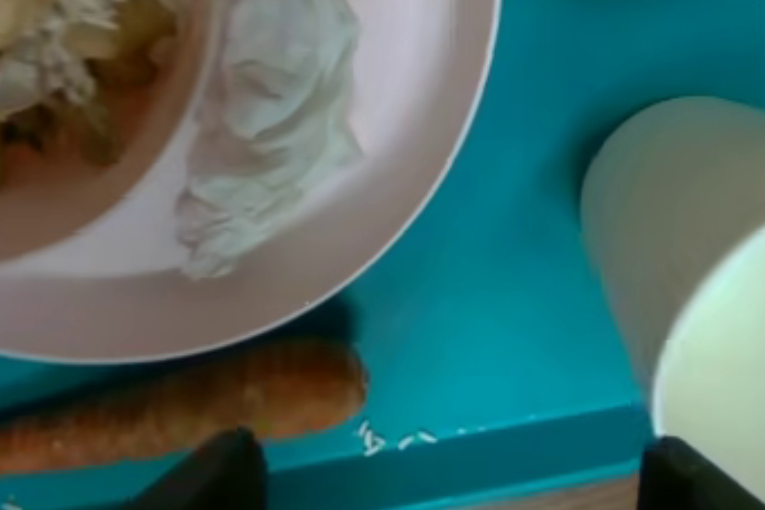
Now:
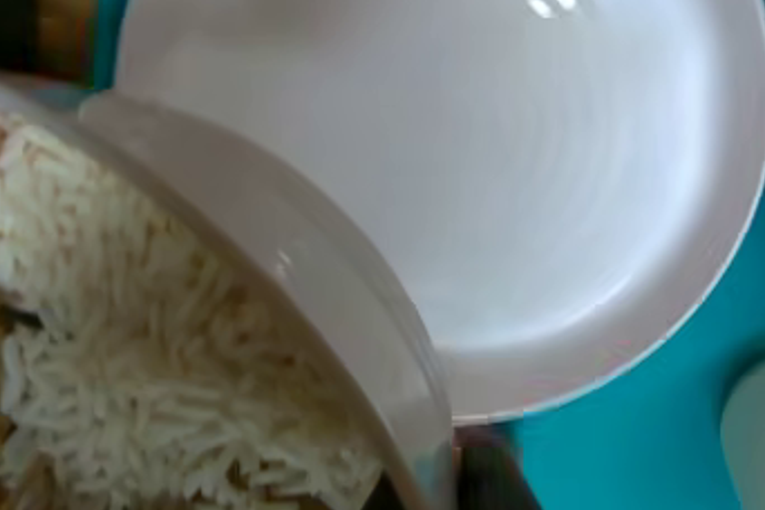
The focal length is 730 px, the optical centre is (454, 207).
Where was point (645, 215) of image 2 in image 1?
[377, 13]
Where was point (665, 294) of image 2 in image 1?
[436, 101]
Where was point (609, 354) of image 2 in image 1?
[402, 201]
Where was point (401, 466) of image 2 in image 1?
on the gripper
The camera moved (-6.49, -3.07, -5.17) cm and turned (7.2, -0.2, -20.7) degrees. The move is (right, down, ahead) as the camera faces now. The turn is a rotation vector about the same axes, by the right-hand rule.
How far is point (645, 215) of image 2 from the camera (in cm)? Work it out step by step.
Same point in image 1: (377, 13)
Lens distortion: small
Without the rotation = (377, 13) rotated by (-7.2, 0.2, 20.7) degrees = (437, 93)
Parallax in x = 437 − 645 = -208 px
Pixels from centre = 437 − 454 = -17 px
Depth = (focal length × move right − pixels from centre × move ahead) / parallax = (730 × (-6.49) − (-17) × (-5.17)) / (-208) = (-4737.7 − 87.89) / (-208) = -4825.59 / (-208) = 23.2 cm
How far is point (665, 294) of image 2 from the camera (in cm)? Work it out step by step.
Same point in image 1: (436, 101)
Lens distortion: small
Without the rotation = (436, 101) rotated by (-7.2, 0.2, 20.7) degrees = (461, 192)
Parallax in x = 461 − 665 = -204 px
Pixels from centre = 461 − 454 = 7 px
Depth = (focal length × move right − pixels from centre × move ahead) / parallax = (730 × (-6.49) − 7 × (-5.17)) / (-204) = (-4737.7 − (-36.19)) / (-204) = -4701.51 / (-204) = 23.0 cm
